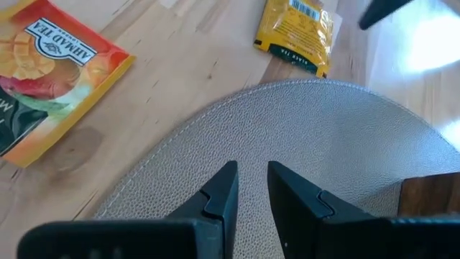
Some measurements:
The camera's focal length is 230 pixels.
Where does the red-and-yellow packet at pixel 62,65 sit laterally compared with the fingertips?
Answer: left: 9.8 centimetres
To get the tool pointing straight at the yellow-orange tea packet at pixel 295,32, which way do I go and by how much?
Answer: right: 3.8 centimetres and up: 6.3 centimetres
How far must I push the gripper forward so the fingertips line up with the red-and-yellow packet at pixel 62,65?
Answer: ~2.6 centimetres
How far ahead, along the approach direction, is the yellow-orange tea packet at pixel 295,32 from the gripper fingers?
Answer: ~10.3 centimetres
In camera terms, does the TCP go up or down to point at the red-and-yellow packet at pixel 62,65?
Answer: up
